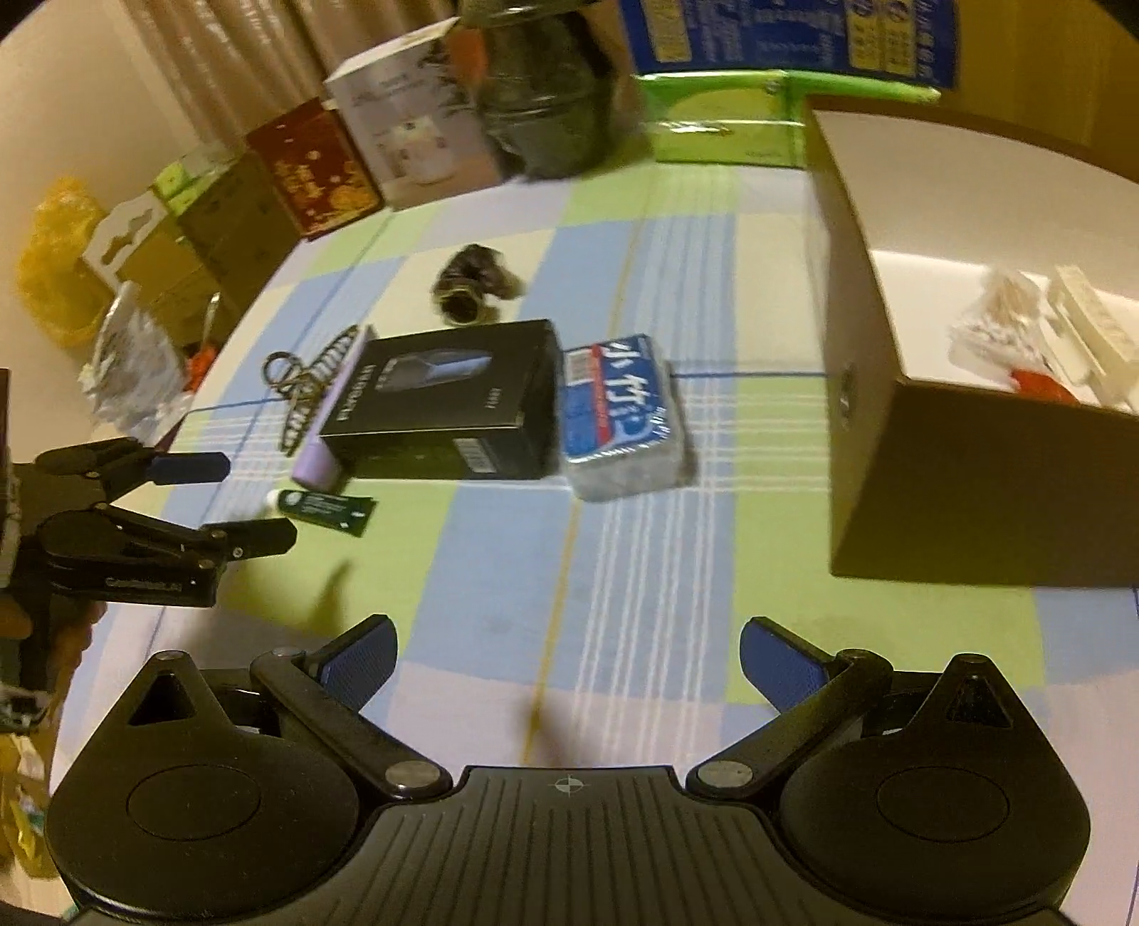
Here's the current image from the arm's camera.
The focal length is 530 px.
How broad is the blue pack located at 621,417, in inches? Approximately 2.2 in.
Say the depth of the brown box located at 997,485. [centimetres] Approximately 12.4 cm.
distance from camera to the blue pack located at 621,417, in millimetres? Approximately 241 mm.
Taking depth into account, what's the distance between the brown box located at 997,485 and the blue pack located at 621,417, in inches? Approximately 6.4 in.
